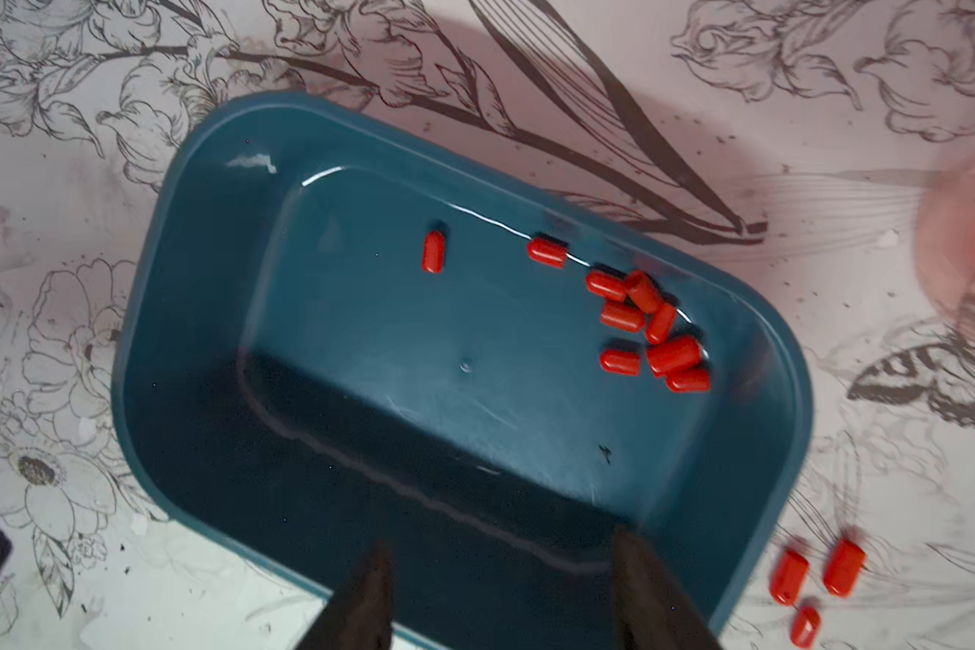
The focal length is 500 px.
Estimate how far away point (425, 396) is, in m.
0.24
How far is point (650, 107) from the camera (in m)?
0.22
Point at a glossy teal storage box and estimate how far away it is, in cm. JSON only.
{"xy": [352, 399], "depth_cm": 24.9}
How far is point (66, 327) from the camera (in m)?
0.27
